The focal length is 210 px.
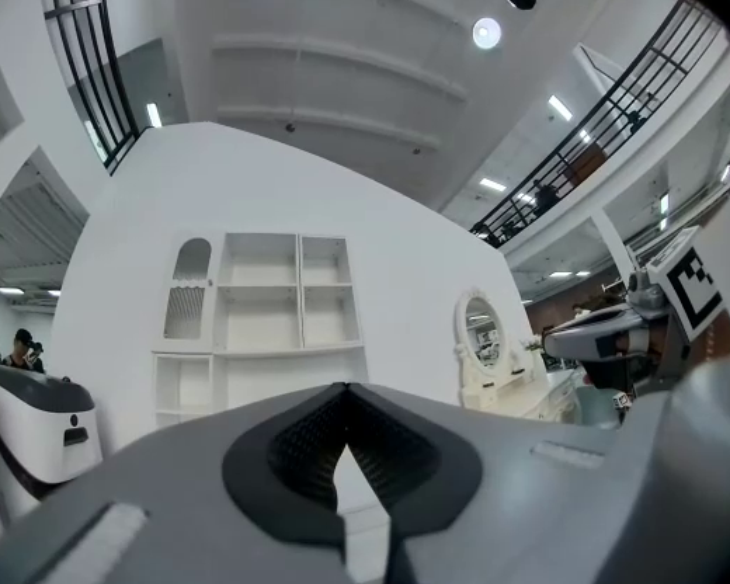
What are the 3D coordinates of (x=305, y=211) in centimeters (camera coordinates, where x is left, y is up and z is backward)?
(43.4, 59.8, -145.4)

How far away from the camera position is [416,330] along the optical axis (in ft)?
4.615

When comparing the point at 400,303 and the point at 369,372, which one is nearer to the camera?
the point at 369,372

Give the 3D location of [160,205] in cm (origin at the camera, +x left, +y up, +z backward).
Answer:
(144.0, 61.5, -104.2)

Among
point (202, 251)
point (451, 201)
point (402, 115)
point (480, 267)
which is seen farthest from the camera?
point (451, 201)

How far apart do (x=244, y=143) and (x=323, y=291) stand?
1.716m

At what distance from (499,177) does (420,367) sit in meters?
6.365

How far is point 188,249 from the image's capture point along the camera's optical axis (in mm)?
833

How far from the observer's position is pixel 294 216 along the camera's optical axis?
4.593 feet

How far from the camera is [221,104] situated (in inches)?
105.36

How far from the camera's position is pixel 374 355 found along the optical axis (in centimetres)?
123.1

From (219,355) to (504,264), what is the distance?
2698mm

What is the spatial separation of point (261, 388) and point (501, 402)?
147.6 centimetres

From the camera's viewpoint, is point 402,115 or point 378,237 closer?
point 378,237

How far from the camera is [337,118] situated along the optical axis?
363.1cm

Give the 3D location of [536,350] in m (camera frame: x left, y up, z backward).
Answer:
(-1.351, -0.459, -1.406)

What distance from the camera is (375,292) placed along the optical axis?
1402 mm

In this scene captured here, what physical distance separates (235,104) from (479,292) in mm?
5101

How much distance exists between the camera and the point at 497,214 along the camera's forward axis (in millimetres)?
4970

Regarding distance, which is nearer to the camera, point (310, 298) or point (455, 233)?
point (310, 298)

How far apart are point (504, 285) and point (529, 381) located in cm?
98.5

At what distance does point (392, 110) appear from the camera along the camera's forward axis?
11.923ft

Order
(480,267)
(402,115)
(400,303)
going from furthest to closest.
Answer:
(402,115) → (480,267) → (400,303)
